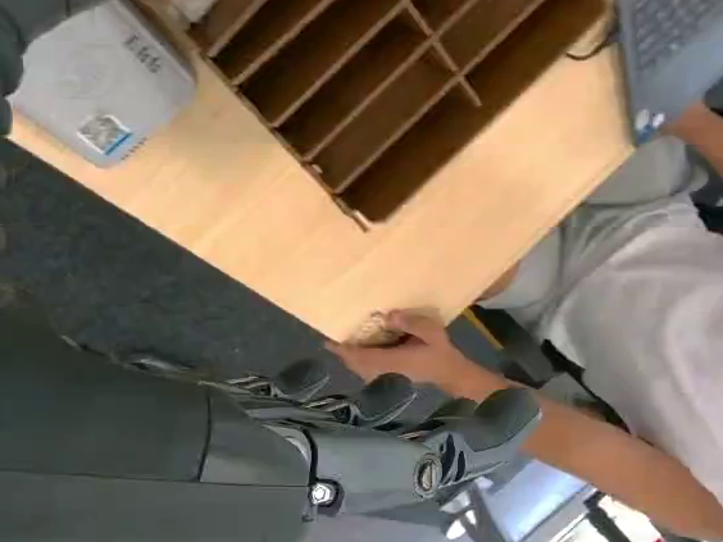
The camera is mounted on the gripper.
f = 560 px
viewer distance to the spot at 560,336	102 centimeters
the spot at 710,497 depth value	76 centimeters
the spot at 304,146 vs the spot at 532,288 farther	the spot at 532,288
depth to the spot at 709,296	84 centimeters
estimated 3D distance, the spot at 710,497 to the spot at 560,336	35 centimeters
